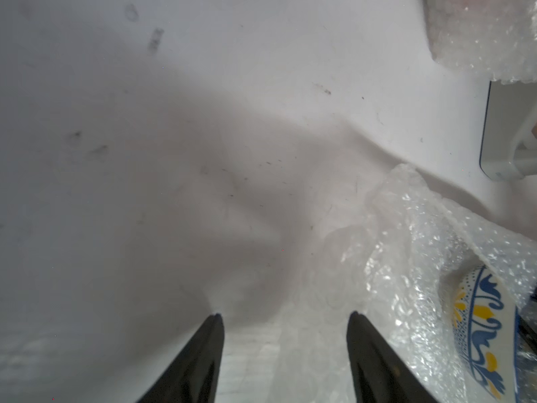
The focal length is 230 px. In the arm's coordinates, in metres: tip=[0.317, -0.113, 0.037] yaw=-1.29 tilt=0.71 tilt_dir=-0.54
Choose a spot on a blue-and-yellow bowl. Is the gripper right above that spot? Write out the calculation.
Blue-and-yellow bowl: pixel (480, 331)
Going straight down, the gripper lands at: (260, 302)
Error right in the picture: about 0.156 m
Error up in the picture: about -0.042 m
Picture right, in the arm's axes = (cos(yaw), sin(yaw)) = (cos(-1.29), sin(-1.29)) = (0.277, -0.961)
Picture up, in the arm's axes = (-sin(yaw), cos(yaw)) = (0.961, 0.277)
Move = error right * picture right + error up * picture up = 0.156 * (0.277, -0.961) + (-0.042) * (0.961, 0.277) = (0.003, -0.162) m
Target = tip + move = (0.317, -0.113) + (0.003, -0.162) = (0.320, -0.275) m
Length of the move = sqrt(0.003^2 + (-0.162)^2) = 0.162 m
Lined up (within 0.02 m)? 0.162 >= 0.02, so no
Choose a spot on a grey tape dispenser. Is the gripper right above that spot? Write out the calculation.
Grey tape dispenser: pixel (507, 122)
Going straight down, the gripper lands at: (260, 302)
Error right in the picture: about 0.255 m
Error up in the picture: about 0.118 m
Picture right, in the arm's axes = (cos(yaw), sin(yaw)) = (cos(-1.29), sin(-1.29)) = (0.277, -0.961)
Picture up, in the arm's axes = (-sin(yaw), cos(yaw)) = (0.961, 0.277)
Move = error right * picture right + error up * picture up = 0.255 * (0.277, -0.961) + 0.118 * (0.961, 0.277) = (0.184, -0.212) m
Target = tip + move = (0.317, -0.113) + (0.184, -0.212) = (0.501, -0.325) m
Length of the move = sqrt(0.184^2 + (-0.212)^2) = 0.281 m
Lined up (within 0.02 m)? 0.281 >= 0.02, so no
